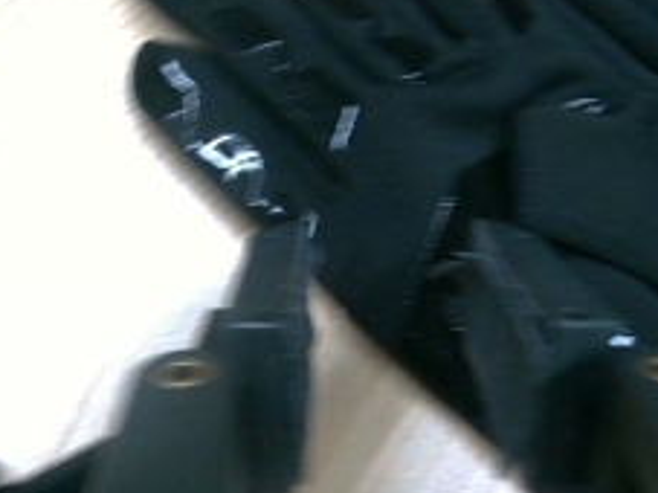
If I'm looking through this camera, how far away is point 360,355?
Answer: 11.5 centimetres.
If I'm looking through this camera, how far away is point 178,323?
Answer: 12.4 centimetres.
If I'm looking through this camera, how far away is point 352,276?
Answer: 11.7 centimetres.
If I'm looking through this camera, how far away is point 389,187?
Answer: 12.8 centimetres.
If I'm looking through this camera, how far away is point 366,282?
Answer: 11.6 centimetres.
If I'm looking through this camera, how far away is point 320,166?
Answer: 13.3 centimetres.
